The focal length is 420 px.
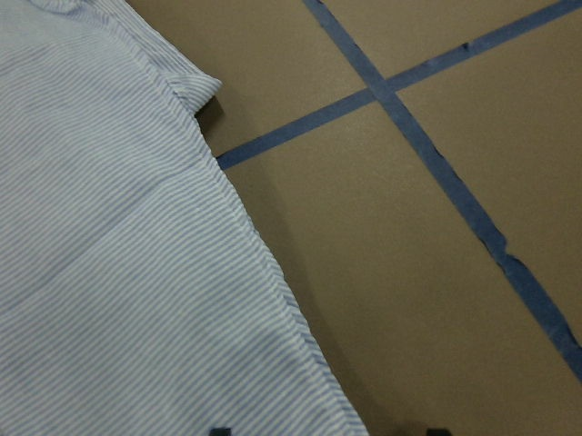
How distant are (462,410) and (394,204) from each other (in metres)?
0.084

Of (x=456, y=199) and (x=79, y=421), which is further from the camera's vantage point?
(x=456, y=199)

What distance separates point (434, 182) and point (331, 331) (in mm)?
81

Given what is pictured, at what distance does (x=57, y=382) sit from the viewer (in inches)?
6.21

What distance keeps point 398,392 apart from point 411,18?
19.4cm

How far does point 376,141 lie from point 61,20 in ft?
0.611

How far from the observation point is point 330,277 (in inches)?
6.92

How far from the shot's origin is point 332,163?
0.653ft

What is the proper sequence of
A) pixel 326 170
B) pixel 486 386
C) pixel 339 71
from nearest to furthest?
1. pixel 486 386
2. pixel 326 170
3. pixel 339 71

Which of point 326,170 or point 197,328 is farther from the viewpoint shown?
point 326,170

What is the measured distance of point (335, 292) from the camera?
0.173 meters

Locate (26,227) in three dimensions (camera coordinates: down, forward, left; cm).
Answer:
(0.5, 18.3, 11.5)

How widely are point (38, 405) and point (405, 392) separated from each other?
0.136 metres

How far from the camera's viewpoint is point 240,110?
0.223 meters

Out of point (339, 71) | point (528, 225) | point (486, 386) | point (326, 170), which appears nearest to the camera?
point (486, 386)

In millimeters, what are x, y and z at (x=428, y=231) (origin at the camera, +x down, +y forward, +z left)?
(6, 179, -58)

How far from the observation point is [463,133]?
195mm

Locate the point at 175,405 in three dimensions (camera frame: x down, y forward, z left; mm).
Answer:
(67, 149, 42)

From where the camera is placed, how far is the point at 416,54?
0.724 feet

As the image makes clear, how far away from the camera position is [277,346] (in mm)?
154

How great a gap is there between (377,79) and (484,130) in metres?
0.059

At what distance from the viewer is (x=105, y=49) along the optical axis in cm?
21.7

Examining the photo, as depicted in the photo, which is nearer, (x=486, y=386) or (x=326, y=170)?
(x=486, y=386)
